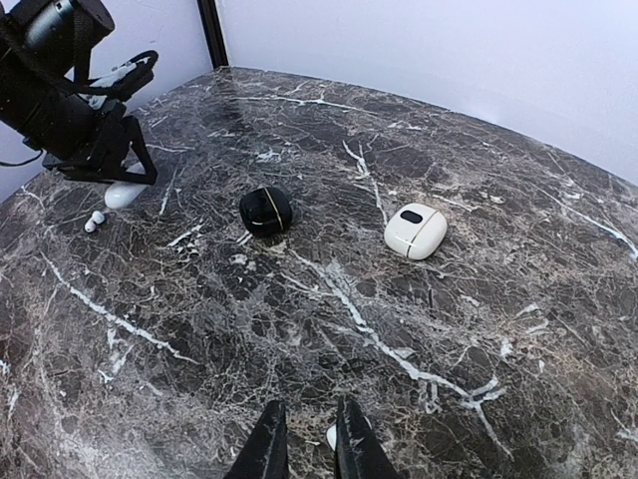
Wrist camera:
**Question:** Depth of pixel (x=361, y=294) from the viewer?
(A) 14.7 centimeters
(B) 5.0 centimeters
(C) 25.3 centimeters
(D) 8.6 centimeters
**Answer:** (C) 25.3 centimeters

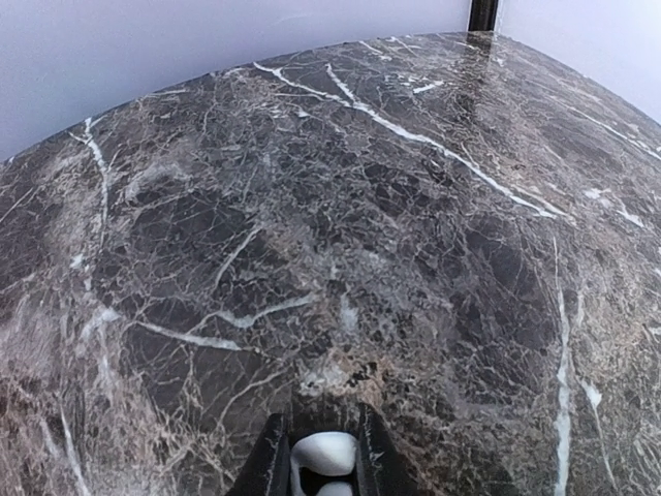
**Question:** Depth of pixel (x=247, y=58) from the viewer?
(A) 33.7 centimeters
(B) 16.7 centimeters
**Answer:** (A) 33.7 centimeters

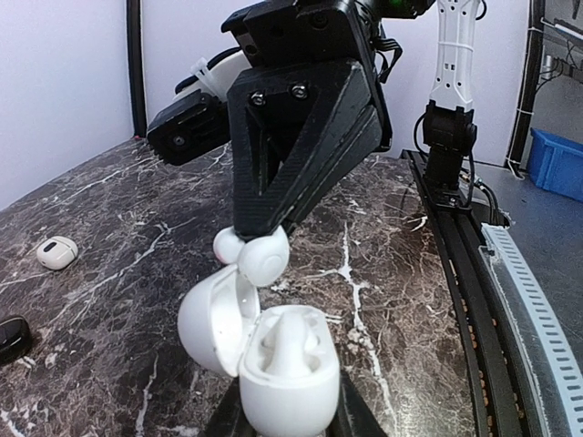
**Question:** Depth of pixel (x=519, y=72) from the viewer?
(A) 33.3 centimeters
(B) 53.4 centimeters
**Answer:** (B) 53.4 centimeters

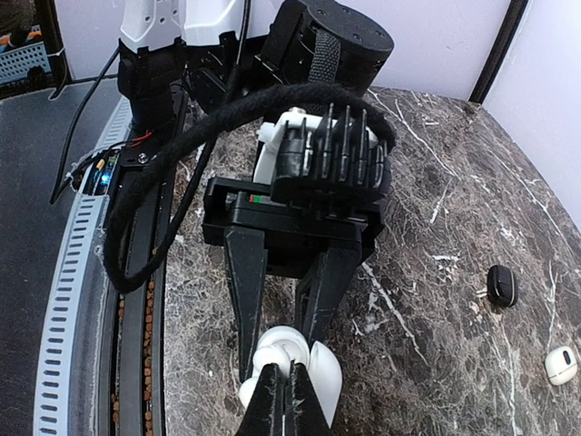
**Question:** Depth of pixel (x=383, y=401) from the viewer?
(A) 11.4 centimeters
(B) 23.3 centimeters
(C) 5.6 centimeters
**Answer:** (B) 23.3 centimeters

